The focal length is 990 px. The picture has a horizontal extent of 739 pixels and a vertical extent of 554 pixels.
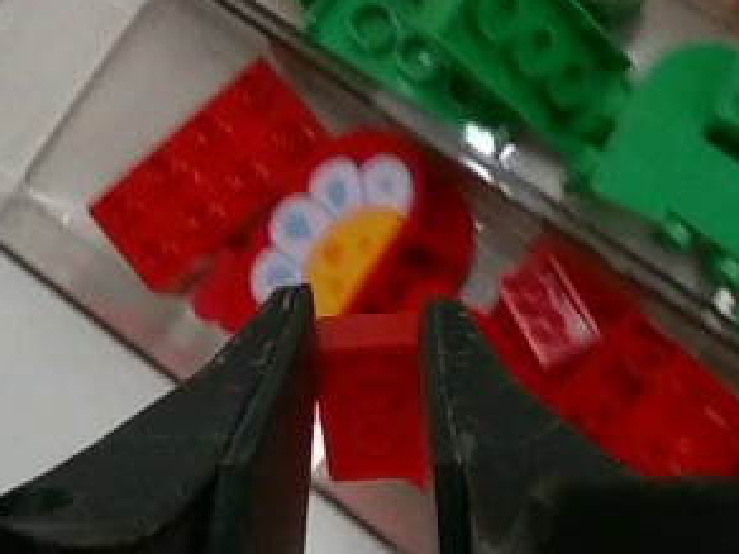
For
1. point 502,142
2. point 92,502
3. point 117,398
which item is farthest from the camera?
point 117,398

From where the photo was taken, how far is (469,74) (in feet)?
0.771

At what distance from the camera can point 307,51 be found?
0.222m

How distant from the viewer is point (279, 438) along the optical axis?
0.337 ft

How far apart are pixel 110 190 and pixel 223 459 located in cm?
19.4

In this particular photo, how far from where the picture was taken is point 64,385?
29.0cm

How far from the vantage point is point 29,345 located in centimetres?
29.2

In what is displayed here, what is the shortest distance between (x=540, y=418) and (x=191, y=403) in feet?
0.114

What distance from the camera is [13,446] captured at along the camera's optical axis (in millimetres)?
292

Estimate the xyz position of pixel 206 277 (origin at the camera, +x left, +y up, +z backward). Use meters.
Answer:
(0.044, 0.000, -0.269)

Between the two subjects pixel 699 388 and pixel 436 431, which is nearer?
pixel 436 431

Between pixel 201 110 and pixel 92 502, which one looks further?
pixel 201 110

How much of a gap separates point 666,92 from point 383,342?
0.415ft

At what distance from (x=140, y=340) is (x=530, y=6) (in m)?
0.143

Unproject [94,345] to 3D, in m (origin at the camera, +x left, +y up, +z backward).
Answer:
(0.079, -0.019, -0.289)

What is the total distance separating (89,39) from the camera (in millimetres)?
293

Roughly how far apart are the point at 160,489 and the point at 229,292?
0.585 ft

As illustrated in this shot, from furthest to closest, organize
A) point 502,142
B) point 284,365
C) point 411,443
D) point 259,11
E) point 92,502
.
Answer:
point 502,142, point 259,11, point 411,443, point 284,365, point 92,502

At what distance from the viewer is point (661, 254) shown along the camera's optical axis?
242 millimetres

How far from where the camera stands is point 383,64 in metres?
0.266

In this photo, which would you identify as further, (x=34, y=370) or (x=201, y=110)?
(x=34, y=370)

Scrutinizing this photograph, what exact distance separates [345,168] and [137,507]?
0.576 ft

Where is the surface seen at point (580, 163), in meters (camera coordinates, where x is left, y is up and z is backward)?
(-0.051, 0.027, -0.235)
